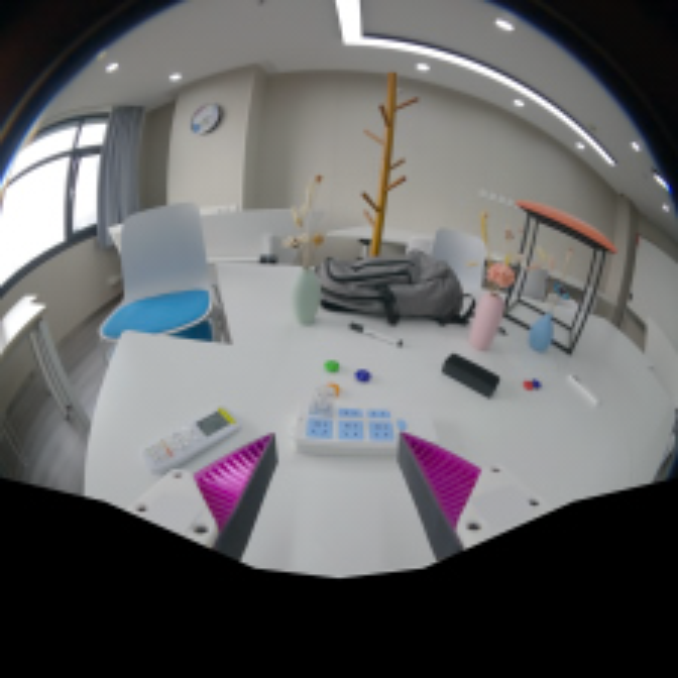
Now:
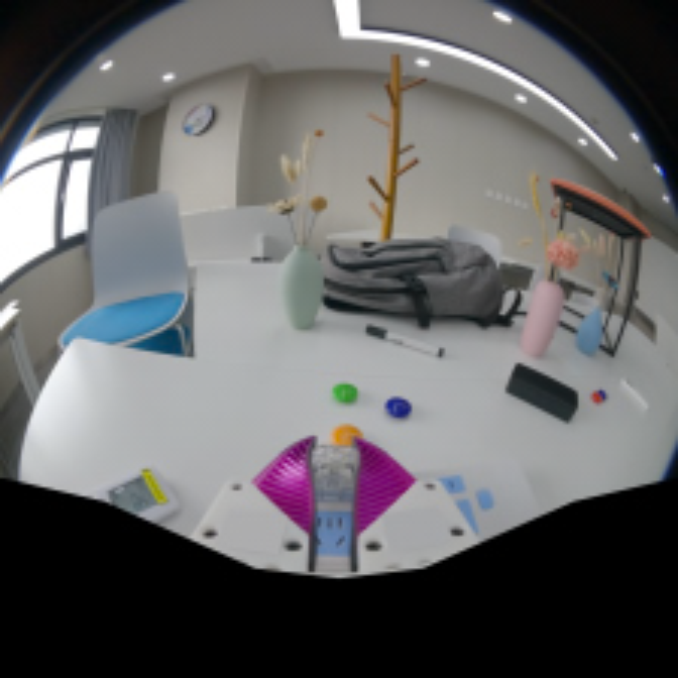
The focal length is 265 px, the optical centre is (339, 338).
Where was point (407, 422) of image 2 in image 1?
[368, 384]
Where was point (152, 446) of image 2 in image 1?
[216, 397]
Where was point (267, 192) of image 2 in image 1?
[272, 189]
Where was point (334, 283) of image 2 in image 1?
[328, 291]
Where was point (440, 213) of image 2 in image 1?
[434, 212]
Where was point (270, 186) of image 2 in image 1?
[275, 183]
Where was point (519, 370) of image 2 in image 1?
[452, 358]
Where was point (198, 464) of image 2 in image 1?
[247, 404]
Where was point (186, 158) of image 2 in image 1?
[194, 157]
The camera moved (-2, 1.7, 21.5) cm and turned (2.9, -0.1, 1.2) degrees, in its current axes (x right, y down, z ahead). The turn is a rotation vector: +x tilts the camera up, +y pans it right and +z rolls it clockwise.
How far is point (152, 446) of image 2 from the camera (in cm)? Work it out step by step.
Same point in image 1: (216, 397)
Lens distortion: too large to triangulate
Estimated depth ~ 20.8 cm
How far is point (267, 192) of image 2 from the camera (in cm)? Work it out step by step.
Same point in image 1: (272, 189)
Lens distortion: too large to triangulate
Estimated depth ~ 230.1 cm
